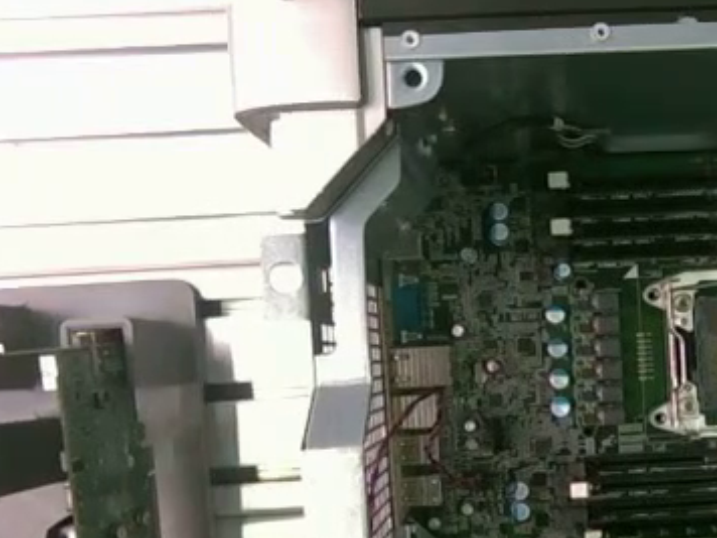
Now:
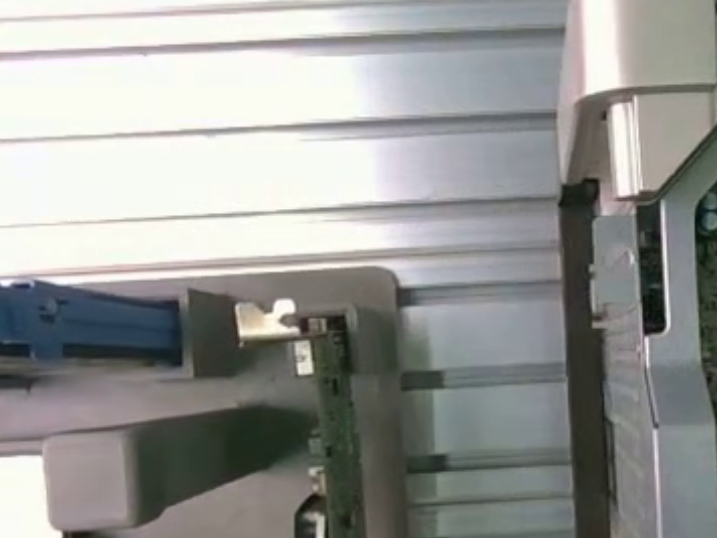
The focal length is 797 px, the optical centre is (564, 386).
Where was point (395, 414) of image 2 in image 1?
[196, 426]
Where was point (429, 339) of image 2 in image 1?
[231, 351]
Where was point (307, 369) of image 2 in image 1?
[51, 385]
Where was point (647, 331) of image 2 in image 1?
[318, 352]
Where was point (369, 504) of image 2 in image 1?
[170, 516]
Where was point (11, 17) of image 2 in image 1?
out of view
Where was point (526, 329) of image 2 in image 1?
hidden
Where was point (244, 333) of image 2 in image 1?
out of view
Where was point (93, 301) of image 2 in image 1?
out of view
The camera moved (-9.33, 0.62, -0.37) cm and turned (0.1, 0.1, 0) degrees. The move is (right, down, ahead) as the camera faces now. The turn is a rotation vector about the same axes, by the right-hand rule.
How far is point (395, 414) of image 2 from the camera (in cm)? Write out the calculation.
Match in image 1: (196, 426)
Lens distortion: small
With the camera's turn undone = (196, 426) rotated by (-0.1, -0.1, 0) degrees = (194, 427)
Parallax in x = 194 - 395 = -201 px
Pixels from centre = 194 - 564 = -370 px
Depth = (focal length * move right - pixels from centre * move ahead) / parallax = (797 * (-9.33) - (-370) * (-0.37)) / (-201) = (-7436.01 - 136.9) / (-201) = -7572.91 / (-201) = 37.7 cm
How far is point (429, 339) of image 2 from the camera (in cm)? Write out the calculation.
Match in image 1: (231, 351)
Lens distortion: small
With the camera's turn undone = (231, 351) rotated by (-0.1, -0.1, 0) degrees = (229, 352)
Parallax in x = 229 - 429 = -200 px
Pixels from centre = 229 - 564 = -335 px
Depth = (focal length * move right - pixels from centre * move ahead) / parallax = (797 * (-9.33) - (-335) * (-0.37)) / (-200) = (-7436.01 - 123.95) / (-200) = -7559.96 / (-200) = 37.8 cm
